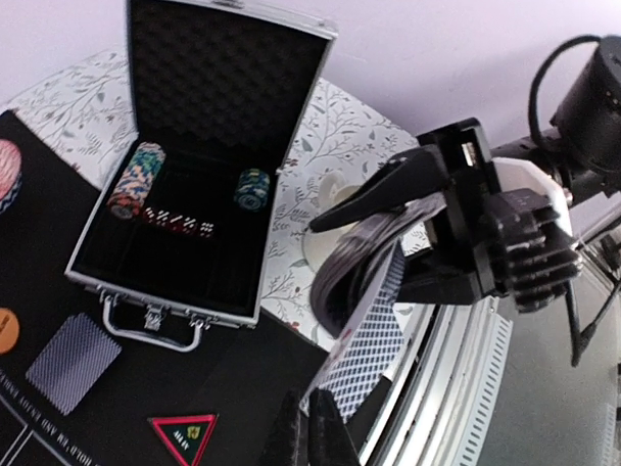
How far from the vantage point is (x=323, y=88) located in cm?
65.3

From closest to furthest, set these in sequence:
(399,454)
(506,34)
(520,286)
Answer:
1. (520,286)
2. (399,454)
3. (506,34)

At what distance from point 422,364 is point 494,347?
135 mm

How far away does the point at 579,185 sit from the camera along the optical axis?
171mm

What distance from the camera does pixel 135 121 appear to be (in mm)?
378

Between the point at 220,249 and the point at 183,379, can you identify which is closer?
the point at 183,379

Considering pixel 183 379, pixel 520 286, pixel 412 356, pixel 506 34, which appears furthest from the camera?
pixel 506 34

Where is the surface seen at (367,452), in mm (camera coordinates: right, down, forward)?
(60, 233, 317)

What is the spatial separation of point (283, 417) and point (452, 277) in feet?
0.412

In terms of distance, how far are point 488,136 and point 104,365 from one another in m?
0.747

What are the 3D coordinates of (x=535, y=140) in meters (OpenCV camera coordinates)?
(0.131, -0.053, 0.168)

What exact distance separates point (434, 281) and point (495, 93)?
57.8cm

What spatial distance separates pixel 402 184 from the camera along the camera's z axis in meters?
0.166

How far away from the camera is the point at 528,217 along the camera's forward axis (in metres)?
0.094

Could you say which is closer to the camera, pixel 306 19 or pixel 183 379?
pixel 306 19

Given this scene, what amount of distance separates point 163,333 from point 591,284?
85.8 cm

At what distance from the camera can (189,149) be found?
0.411 m

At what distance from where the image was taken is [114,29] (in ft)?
1.692

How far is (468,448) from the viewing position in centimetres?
34.7

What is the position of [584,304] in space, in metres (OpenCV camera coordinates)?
(0.588, 0.155, 0.578)

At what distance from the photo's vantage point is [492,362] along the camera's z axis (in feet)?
1.404

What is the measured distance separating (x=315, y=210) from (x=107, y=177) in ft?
0.926

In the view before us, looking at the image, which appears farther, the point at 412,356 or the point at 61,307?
the point at 412,356
